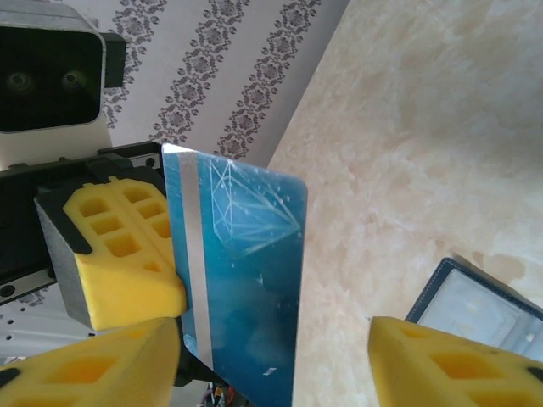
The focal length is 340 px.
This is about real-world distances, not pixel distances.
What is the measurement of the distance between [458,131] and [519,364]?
12.09 inches

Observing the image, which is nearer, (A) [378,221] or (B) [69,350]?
(B) [69,350]

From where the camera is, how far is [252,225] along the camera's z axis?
3.45 inches

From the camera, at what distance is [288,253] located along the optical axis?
0.08 metres

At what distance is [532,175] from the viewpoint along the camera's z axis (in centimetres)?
24.8

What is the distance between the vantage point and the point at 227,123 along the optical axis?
2.362 feet

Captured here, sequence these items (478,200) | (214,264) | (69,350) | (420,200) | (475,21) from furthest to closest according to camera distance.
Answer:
1. (475,21)
2. (420,200)
3. (478,200)
4. (214,264)
5. (69,350)

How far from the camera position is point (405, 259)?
32.1 centimetres

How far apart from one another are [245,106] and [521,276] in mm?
604

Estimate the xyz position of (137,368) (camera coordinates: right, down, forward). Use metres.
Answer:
(-0.028, 0.033, 0.068)

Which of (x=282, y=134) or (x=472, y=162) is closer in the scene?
(x=472, y=162)

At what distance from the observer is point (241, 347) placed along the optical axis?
10.9 centimetres

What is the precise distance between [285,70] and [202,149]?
249 millimetres

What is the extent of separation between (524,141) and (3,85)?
1.085 feet

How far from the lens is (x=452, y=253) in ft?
0.92

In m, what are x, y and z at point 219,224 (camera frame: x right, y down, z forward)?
(-0.015, 0.005, 0.097)

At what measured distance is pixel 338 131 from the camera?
0.51 m
